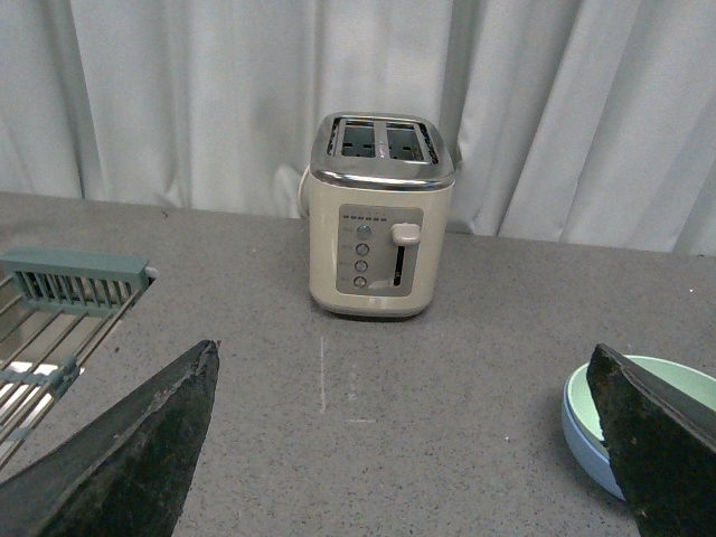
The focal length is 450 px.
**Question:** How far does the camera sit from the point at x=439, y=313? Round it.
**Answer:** It's roughly 55 centimetres from the lens.

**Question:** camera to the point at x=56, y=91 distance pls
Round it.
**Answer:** The depth is 68 centimetres.

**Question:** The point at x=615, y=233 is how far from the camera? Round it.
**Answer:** Depth: 71 centimetres.

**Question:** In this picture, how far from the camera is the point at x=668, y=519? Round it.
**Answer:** It's 8 centimetres away.

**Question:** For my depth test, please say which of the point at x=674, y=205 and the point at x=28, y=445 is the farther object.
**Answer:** It would be the point at x=674, y=205.

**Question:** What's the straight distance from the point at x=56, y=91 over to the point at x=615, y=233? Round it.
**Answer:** It comes to 90 centimetres.

